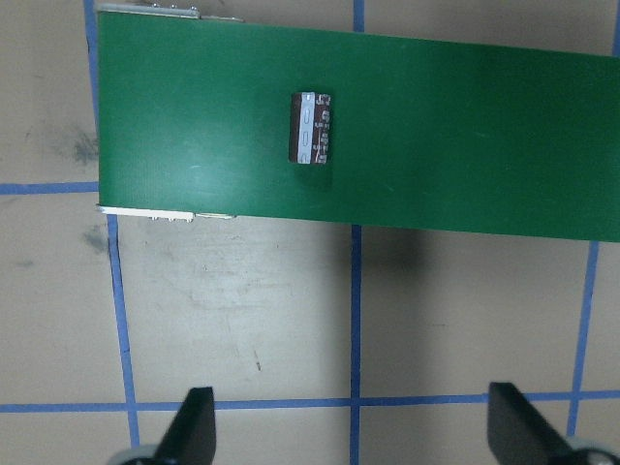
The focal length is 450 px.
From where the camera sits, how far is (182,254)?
0.451 metres

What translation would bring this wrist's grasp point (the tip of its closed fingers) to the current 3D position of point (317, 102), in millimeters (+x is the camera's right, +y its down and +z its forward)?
(-9, -159, 188)

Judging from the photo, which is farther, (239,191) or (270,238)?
(270,238)

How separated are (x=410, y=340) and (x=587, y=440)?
239 mm

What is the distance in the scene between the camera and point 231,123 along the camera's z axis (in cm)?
36.0

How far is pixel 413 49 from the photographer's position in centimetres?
35.3

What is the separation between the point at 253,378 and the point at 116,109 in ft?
0.972

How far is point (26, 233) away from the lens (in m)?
0.444

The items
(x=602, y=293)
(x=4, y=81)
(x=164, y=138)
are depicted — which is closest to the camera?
(x=164, y=138)

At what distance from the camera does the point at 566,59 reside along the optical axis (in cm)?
35.7

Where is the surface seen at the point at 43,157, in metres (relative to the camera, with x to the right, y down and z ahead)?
(-0.261, -0.071, 0.430)

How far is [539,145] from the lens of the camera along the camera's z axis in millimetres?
369

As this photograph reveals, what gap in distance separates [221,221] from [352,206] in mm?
144

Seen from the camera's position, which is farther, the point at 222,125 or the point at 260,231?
the point at 260,231

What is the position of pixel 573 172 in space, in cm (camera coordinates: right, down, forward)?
(21.6, -4.9, 37.4)

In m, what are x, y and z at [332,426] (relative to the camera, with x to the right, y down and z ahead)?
(0.020, 0.214, 0.491)

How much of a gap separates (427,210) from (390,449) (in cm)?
28.9

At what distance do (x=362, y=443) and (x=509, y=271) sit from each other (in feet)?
0.803

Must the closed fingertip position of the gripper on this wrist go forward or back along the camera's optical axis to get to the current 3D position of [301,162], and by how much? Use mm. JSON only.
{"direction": "forward", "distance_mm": 195}

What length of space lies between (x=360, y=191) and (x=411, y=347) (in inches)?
7.80

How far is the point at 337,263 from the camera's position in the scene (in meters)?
0.455

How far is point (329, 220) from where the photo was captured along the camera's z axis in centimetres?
37.2

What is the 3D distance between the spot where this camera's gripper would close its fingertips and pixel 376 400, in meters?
0.353

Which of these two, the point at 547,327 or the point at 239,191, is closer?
the point at 239,191

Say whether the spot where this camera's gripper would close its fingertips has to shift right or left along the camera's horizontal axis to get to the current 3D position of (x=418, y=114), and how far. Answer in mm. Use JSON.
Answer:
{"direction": "right", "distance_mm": 72}

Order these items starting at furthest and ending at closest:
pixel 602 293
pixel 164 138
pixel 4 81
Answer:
pixel 602 293
pixel 4 81
pixel 164 138

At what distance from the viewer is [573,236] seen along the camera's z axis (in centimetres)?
38.1
